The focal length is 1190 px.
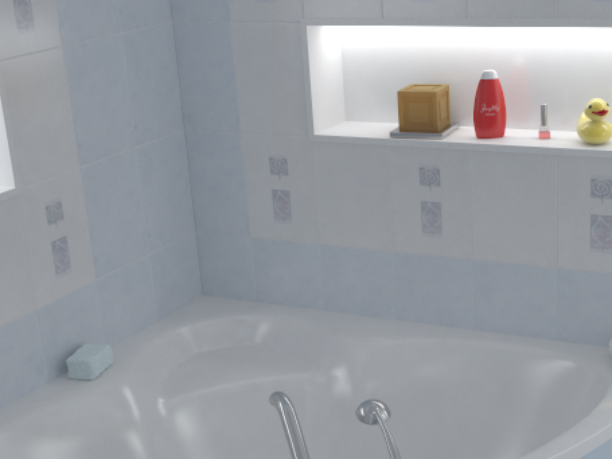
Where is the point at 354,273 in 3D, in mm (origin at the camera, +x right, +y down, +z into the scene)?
(149, 136, 3642)

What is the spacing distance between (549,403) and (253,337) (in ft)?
3.21

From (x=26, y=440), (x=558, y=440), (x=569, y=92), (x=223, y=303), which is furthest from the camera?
(x=223, y=303)

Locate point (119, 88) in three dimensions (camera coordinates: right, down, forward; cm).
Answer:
(-54, -40, 352)

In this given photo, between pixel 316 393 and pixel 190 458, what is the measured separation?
0.41 metres

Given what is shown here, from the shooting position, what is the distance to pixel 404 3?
3315 millimetres

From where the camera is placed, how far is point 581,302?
3.29 metres

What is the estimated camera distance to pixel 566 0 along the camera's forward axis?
308 centimetres

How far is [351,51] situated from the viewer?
3656mm

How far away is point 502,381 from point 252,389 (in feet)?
2.38

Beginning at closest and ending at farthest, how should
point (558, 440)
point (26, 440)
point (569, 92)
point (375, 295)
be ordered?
point (558, 440) → point (26, 440) → point (569, 92) → point (375, 295)

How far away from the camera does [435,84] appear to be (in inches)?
138

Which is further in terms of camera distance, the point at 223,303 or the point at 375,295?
the point at 223,303

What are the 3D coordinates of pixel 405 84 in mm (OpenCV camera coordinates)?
(298, -431, 3593)

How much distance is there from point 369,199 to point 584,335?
29.4 inches

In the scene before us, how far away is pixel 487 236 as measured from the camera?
3381 mm

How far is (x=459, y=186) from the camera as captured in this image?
11.1 feet

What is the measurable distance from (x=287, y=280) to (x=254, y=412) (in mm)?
492

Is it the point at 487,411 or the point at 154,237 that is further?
the point at 154,237

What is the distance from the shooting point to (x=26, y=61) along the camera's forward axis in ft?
10.5

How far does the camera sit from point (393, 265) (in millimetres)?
3565

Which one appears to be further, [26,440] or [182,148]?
[182,148]

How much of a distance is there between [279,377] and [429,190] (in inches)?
27.6
